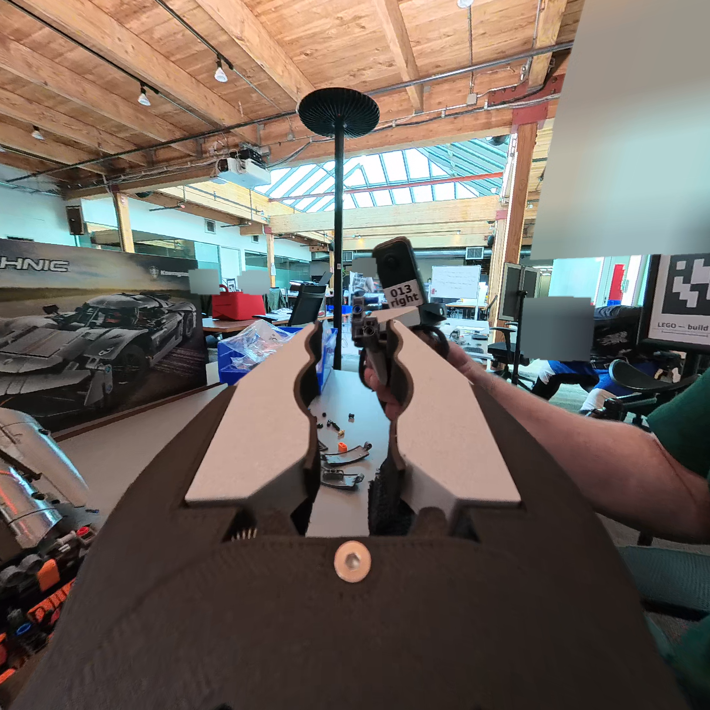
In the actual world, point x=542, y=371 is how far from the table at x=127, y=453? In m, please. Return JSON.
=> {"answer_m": 2.35}
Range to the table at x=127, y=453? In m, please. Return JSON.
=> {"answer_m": 0.38}
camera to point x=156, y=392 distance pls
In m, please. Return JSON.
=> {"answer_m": 0.55}
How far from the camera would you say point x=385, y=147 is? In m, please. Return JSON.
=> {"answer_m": 3.95}
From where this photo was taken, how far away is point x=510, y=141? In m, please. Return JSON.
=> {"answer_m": 3.70}
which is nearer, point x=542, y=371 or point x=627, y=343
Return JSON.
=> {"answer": "point x=627, y=343"}
